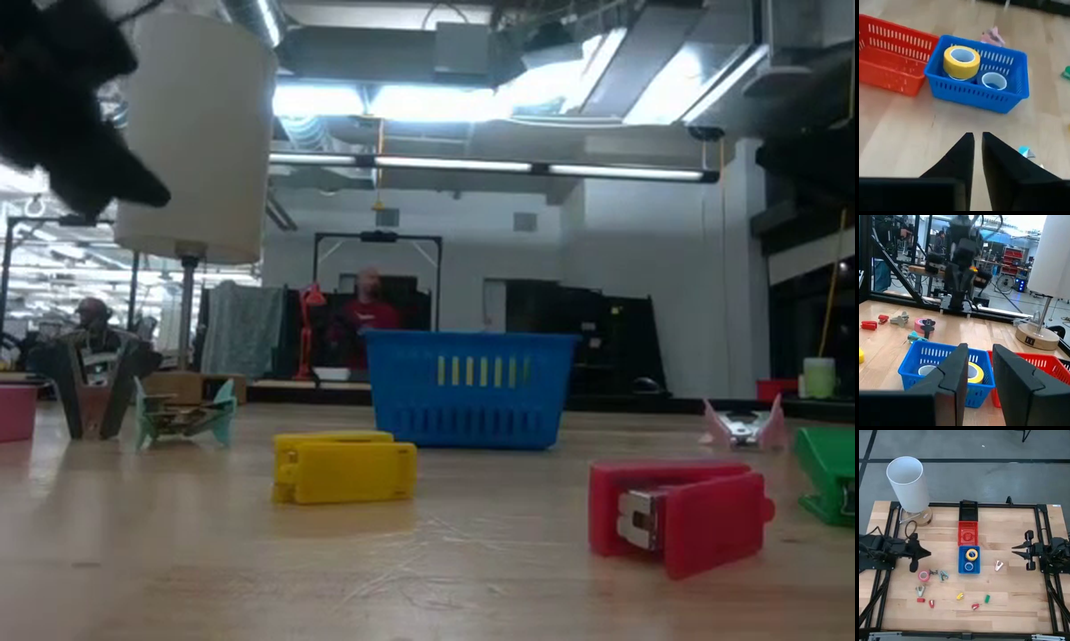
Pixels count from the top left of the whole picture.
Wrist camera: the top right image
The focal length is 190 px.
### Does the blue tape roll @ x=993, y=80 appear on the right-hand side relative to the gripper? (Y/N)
Y

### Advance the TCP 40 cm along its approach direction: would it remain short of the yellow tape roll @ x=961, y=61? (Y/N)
N

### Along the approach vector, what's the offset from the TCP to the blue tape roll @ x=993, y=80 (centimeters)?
23.7

